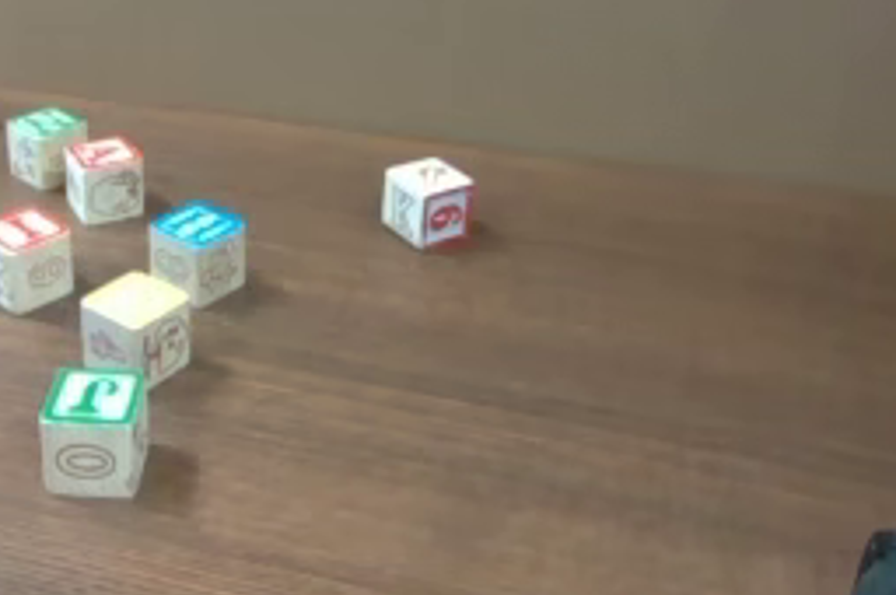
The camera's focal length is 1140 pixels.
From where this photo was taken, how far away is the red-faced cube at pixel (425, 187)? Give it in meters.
0.518
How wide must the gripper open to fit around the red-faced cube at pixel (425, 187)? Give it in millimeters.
40
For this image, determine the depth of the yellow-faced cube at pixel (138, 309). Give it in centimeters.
41.6
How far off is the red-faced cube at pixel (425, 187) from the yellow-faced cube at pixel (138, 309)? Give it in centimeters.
16.0
